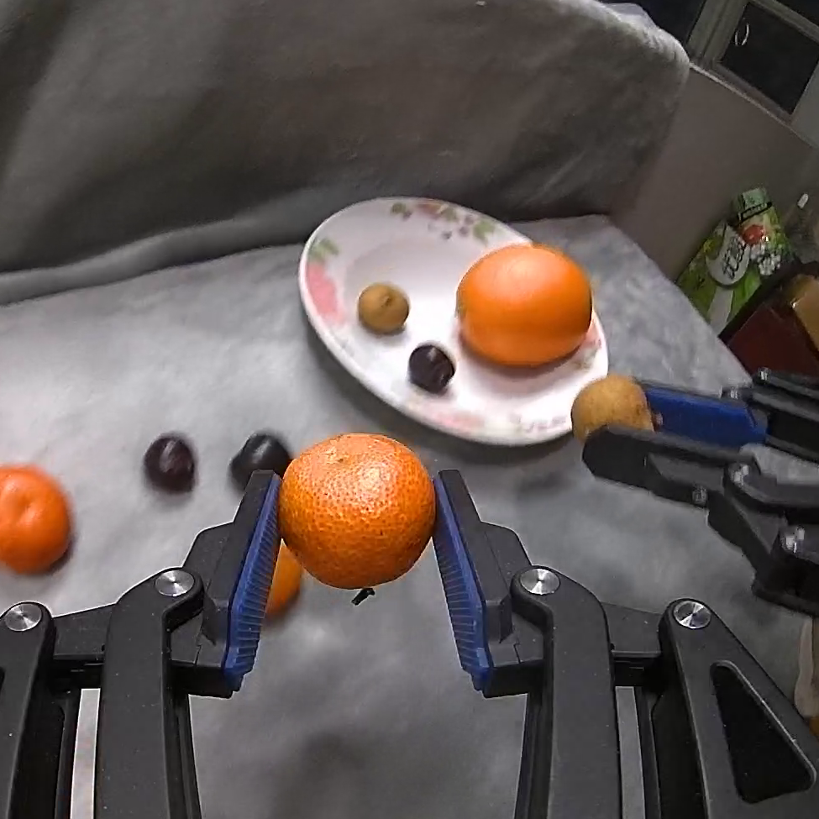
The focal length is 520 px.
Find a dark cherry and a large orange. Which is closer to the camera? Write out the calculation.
Dark cherry: pixel (168, 462), depth: about 18.9 cm
Large orange: pixel (355, 500), depth: about 10.2 cm
Depths: 10.2 < 18.9
Closer: large orange
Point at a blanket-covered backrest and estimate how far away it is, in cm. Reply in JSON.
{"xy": [23, 91], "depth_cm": 17.7}
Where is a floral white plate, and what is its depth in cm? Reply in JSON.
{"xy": [420, 246], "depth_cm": 31.8}
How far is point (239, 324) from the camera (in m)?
0.262
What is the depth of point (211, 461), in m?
0.210
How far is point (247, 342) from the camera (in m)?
0.256
